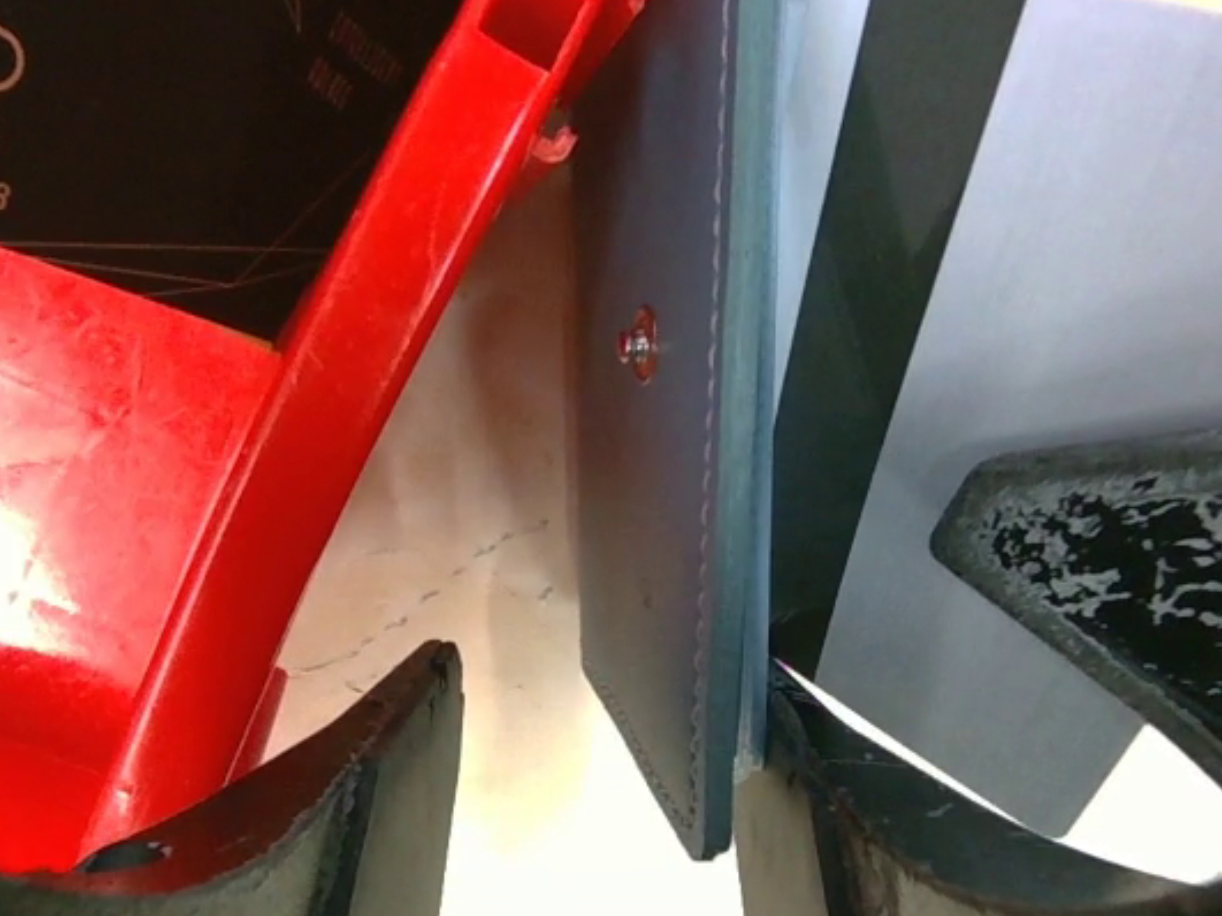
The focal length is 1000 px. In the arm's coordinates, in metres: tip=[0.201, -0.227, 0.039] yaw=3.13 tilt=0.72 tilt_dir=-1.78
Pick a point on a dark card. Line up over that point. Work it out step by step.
Dark card: at (136, 132)
Spot straight below the gripper: (589, 669)
Offset right in the picture ≈ -0.052 m
Offset up in the picture ≈ 0.067 m
Picture right, in the arm's axes = (cos(yaw), sin(yaw)) = (cos(3.13), sin(3.13)) = (-1.000, 0.012)
Picture up, in the arm's axes = (-sin(yaw), cos(yaw)) = (-0.012, -1.000)
Move = offset right × picture right + offset up × picture up = -0.052 × (-1.000, 0.012) + 0.067 × (-0.012, -1.000) = (0.051, -0.068) m
Goal = tip + move = (0.201, -0.227) + (0.051, -0.068) = (0.252, -0.295) m
Distance to move = √(0.051² + (-0.068)²) = 0.085 m
Already lined up (within 0.02 m)? 0.085 ≥ 0.02, so no
